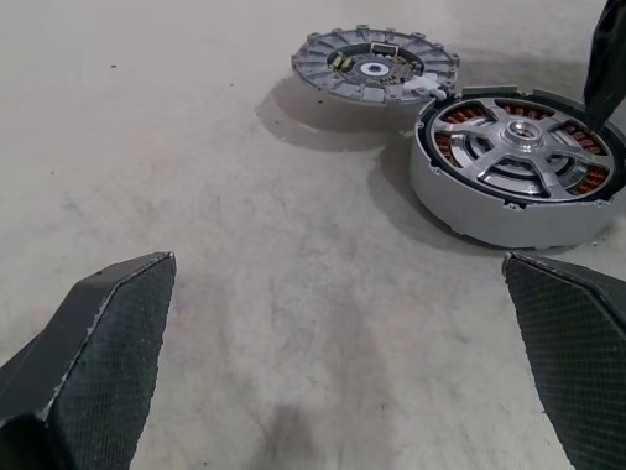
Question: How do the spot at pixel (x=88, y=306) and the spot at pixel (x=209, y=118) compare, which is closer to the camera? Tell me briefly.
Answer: The spot at pixel (x=88, y=306) sits closer.

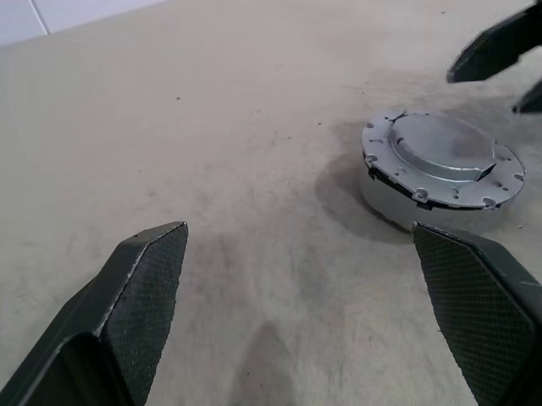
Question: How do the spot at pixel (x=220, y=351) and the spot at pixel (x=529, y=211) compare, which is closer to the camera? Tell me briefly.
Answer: The spot at pixel (x=220, y=351) sits closer.

